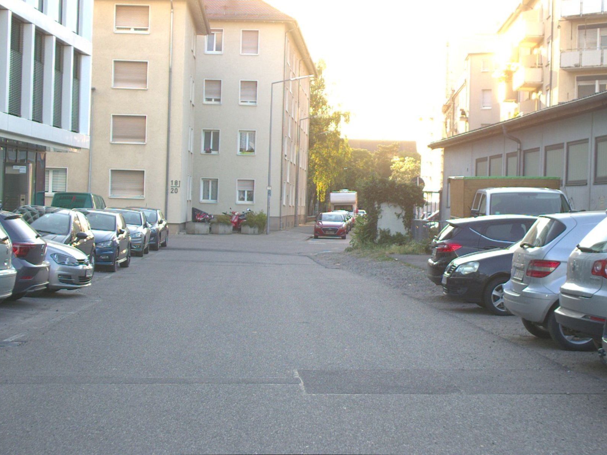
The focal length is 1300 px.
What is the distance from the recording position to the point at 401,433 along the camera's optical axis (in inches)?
349

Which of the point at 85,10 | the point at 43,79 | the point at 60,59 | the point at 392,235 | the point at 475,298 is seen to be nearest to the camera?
the point at 475,298

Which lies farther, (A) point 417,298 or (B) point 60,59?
(B) point 60,59

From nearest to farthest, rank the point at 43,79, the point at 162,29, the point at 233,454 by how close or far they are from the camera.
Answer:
1. the point at 233,454
2. the point at 43,79
3. the point at 162,29

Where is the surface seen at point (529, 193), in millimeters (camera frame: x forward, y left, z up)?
(26512, -4587, 677)

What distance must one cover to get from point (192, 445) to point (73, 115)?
37.5 meters

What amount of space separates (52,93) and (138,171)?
24190mm

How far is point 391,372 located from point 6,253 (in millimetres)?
6847

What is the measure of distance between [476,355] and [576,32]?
2405 inches

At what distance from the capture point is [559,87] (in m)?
77.2

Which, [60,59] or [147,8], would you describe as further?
[147,8]

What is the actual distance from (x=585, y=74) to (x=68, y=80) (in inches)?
1434

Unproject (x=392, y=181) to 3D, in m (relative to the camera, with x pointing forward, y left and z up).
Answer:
(47.92, -3.28, 1.68)

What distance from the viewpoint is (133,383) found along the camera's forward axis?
11325mm

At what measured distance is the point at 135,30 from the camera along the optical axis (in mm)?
65746

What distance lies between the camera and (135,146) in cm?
6561

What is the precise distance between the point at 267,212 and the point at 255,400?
61.2m

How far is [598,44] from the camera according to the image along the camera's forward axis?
7093 cm

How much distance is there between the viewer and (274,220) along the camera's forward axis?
2902 inches

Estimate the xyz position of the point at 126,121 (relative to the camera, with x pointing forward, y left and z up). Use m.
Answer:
(65.86, 8.96, 5.36)

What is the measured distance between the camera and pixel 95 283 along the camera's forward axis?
22.2 meters

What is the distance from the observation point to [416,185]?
48.0 m

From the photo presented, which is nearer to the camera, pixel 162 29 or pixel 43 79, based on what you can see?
pixel 43 79
